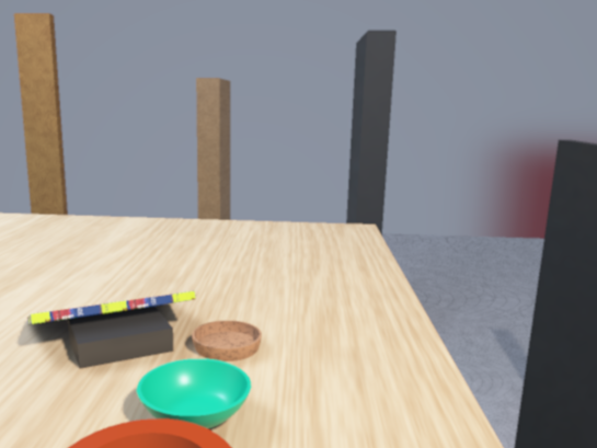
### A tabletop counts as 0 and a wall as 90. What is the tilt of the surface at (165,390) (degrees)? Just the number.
47

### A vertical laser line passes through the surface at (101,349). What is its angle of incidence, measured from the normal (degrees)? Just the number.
90

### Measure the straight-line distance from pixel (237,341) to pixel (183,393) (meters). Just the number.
0.106

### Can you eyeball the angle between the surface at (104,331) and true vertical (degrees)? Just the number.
90

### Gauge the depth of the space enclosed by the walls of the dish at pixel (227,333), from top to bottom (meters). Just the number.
0.010

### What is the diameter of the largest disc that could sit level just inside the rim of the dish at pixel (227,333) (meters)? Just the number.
0.060

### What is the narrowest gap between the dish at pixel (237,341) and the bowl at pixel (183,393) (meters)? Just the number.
0.044

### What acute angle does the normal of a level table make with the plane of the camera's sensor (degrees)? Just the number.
13

